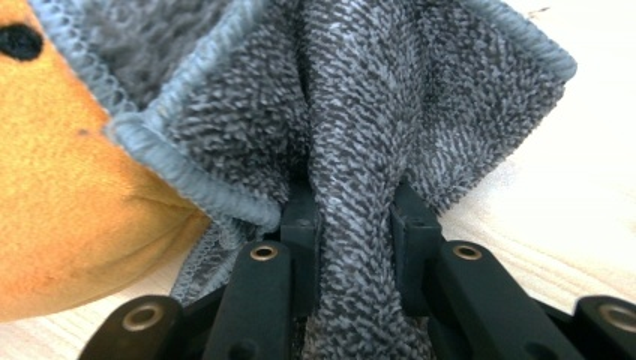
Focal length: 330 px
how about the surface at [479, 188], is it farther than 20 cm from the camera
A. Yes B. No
B

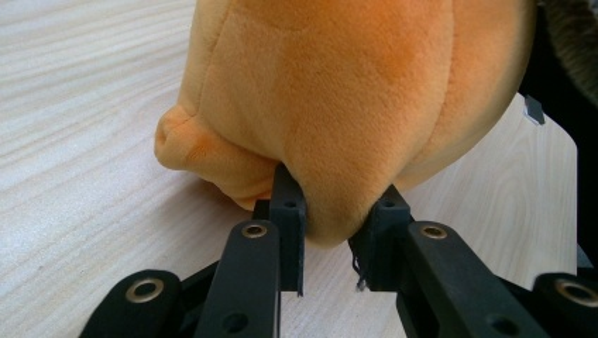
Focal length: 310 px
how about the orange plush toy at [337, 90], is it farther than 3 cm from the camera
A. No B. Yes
B

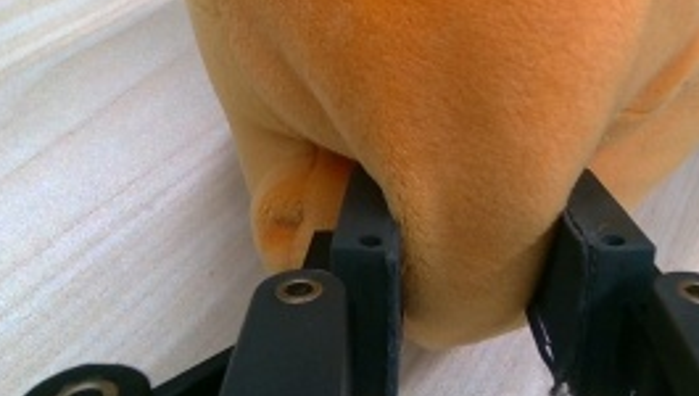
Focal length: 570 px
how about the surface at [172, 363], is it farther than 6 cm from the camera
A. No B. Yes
B

